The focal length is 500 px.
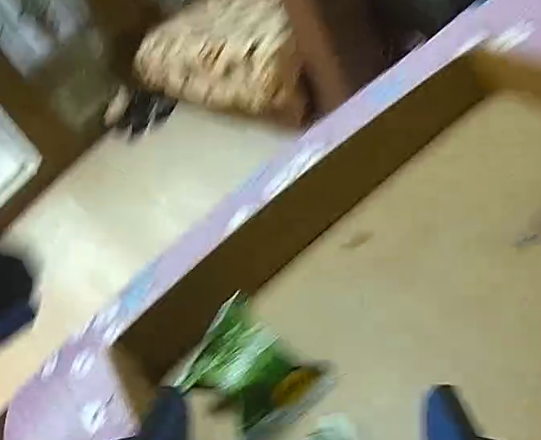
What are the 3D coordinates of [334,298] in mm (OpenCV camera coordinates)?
(33, 39, 248)

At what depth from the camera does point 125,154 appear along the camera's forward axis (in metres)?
2.67

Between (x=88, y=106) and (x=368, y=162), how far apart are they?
2943 millimetres

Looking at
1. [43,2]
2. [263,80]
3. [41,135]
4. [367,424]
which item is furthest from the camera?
[41,135]

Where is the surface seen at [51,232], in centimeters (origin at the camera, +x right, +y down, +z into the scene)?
(-116.7, 4.2, 246.0)

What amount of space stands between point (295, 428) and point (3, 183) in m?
3.06

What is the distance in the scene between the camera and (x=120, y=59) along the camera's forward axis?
2.90m

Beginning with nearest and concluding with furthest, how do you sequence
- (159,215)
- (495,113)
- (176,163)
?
1. (495,113)
2. (159,215)
3. (176,163)

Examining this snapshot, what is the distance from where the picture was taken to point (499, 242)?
0.736ft

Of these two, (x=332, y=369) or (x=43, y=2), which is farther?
(x=43, y=2)

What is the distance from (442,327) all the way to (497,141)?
13.2cm

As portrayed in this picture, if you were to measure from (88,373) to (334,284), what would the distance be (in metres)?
0.16

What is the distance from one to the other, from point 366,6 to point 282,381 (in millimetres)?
1308

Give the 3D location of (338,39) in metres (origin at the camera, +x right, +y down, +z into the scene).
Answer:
(0.182, -0.506, 1.304)

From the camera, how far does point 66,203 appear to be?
8.564ft

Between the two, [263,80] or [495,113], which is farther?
[263,80]

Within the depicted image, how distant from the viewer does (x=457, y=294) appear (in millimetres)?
215

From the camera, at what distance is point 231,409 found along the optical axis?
22.5 cm

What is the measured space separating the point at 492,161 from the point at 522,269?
82 mm

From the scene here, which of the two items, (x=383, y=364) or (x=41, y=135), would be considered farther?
(x=41, y=135)

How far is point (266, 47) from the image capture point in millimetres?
1577

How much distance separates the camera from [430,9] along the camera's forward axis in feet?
3.73

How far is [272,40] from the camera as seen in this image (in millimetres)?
1588
